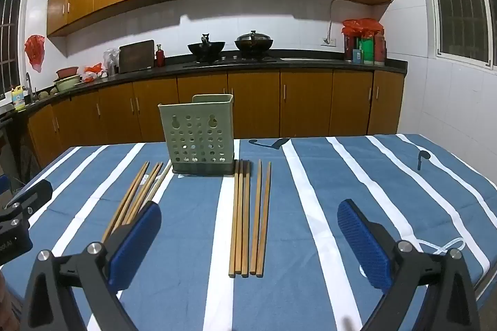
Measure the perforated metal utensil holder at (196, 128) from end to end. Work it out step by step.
True size ~ 15.9 cm
Opposite edges: (195, 95), (197, 174)
Apparent size = sqrt((197 - 195)**2 + (174 - 95)**2) = 79 px
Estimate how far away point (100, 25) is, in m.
1.672
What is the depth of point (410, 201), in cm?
29.2
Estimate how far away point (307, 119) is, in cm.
163.7
